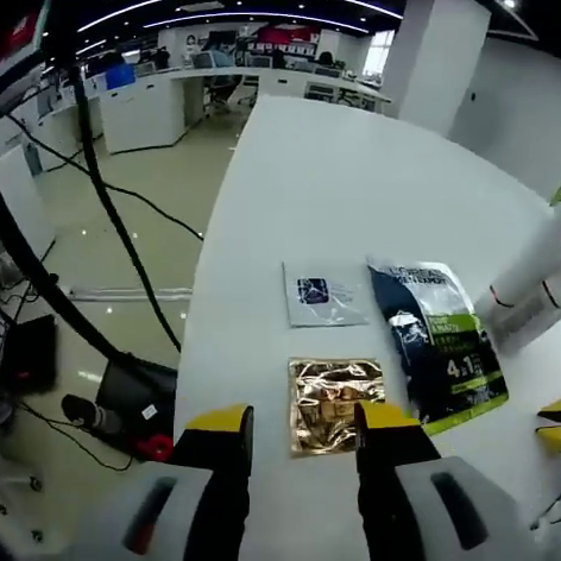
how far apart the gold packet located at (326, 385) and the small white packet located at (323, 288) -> 0.077 m
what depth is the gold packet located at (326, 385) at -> 0.148 m
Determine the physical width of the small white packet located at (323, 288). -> 0.059 m
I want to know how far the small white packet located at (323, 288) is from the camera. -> 0.194 m
